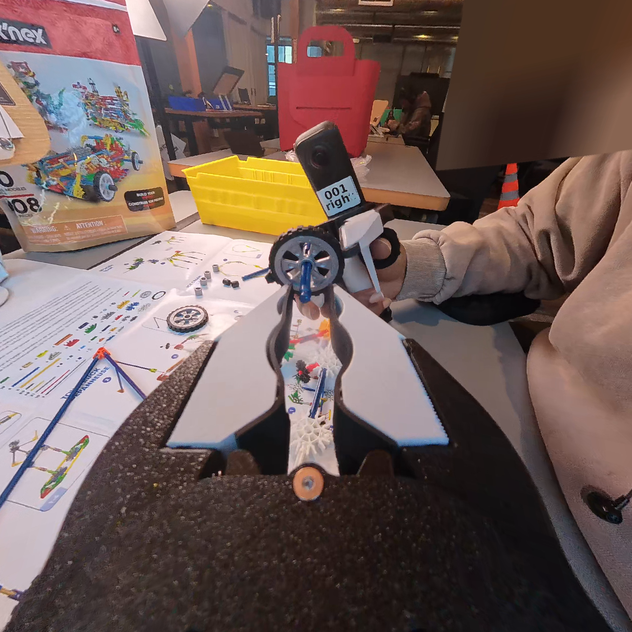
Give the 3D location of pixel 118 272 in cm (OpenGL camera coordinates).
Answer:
(-29.1, 6.5, -39.2)

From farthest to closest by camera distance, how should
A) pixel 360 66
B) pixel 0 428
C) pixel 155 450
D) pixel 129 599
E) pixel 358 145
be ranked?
pixel 358 145, pixel 360 66, pixel 0 428, pixel 155 450, pixel 129 599

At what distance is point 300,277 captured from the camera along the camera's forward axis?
0.155m

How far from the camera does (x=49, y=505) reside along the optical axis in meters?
0.172

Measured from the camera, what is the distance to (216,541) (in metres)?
0.044

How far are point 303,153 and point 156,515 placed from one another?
0.284 metres

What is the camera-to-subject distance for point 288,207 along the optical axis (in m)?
0.493

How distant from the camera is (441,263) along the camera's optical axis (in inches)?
12.66

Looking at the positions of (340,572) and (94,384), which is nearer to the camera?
(340,572)

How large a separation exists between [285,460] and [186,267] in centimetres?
34.0

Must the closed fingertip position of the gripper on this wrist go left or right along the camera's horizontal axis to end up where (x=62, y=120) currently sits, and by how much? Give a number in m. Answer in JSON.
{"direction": "left", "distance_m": 0.360}

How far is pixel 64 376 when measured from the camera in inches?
9.83

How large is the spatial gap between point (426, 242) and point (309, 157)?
171mm

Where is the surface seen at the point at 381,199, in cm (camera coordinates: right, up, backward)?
(16.1, 28.8, -65.6)

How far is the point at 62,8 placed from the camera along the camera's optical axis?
32.6cm

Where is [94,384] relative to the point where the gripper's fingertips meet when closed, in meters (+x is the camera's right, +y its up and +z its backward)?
(-0.204, -0.078, -0.092)

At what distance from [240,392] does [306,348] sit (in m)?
0.219

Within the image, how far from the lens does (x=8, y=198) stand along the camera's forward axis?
0.383m

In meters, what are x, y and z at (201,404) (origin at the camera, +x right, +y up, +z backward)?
(-0.031, -0.024, -0.072)

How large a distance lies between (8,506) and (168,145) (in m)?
2.496

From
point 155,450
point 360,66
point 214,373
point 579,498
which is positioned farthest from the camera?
point 360,66

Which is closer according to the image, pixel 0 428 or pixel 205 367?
pixel 205 367

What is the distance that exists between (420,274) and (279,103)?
3.096 ft

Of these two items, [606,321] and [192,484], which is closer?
[192,484]

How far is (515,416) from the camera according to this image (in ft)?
0.809

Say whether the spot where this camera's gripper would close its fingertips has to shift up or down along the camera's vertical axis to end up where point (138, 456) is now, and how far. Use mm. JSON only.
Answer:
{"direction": "down", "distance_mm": 46}

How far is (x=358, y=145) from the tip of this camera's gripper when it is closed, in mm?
995
